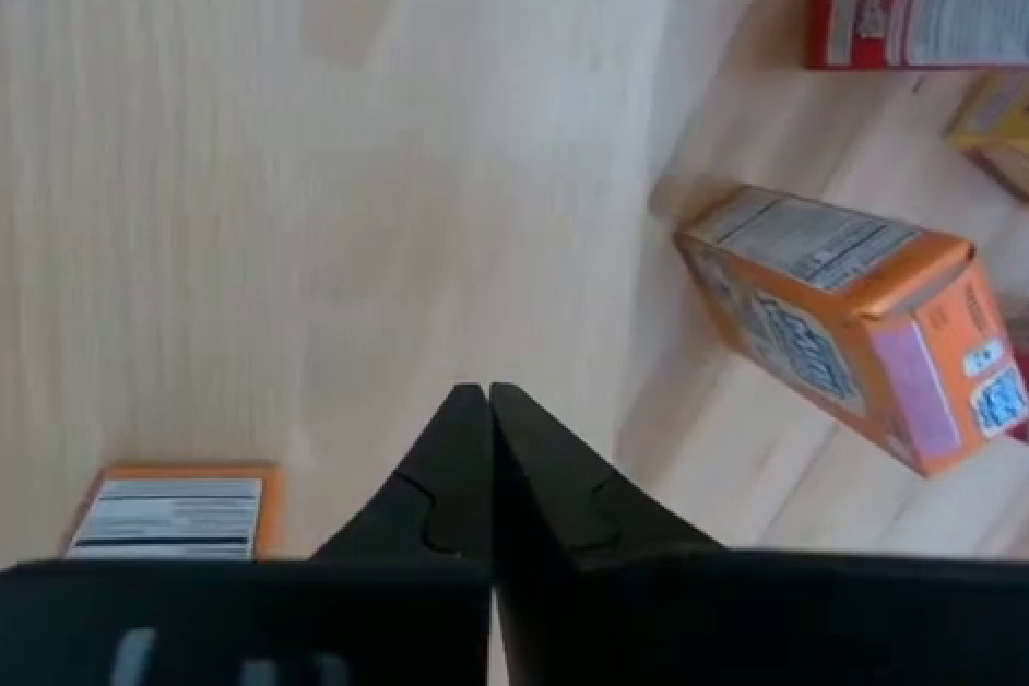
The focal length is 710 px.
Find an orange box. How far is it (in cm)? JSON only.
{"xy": [850, 326], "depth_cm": 22.2}
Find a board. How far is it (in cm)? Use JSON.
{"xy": [206, 160], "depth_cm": 15.0}
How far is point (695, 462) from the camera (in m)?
0.36
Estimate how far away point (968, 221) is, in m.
0.34
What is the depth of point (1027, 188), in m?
0.32
